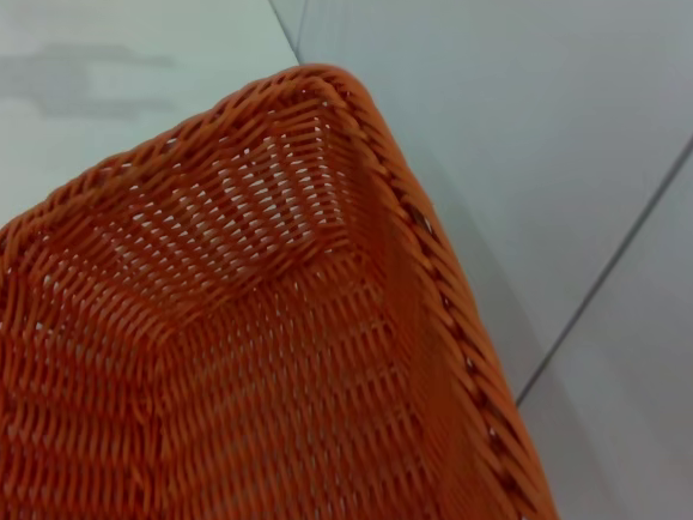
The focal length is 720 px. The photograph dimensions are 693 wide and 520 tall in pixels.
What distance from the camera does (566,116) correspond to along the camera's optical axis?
0.29 m

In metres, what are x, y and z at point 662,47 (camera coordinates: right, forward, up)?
(0.107, 0.246, 0.072)

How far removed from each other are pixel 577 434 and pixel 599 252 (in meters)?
0.08

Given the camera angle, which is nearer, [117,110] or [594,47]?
[594,47]

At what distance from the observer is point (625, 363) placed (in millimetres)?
275

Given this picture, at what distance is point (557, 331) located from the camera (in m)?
0.31

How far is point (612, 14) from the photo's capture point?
10.46 inches

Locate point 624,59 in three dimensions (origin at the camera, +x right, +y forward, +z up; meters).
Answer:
(0.100, 0.262, 0.072)

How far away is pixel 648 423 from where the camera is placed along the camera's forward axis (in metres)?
0.27

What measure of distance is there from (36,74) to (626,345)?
0.44 metres

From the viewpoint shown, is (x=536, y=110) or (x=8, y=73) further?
(x=8, y=73)

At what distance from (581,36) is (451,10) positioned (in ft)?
0.32

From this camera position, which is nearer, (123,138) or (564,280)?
(564,280)

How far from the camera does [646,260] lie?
259mm

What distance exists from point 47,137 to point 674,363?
0.40m

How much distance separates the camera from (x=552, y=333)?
0.31 meters

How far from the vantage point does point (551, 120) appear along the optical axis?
301 millimetres
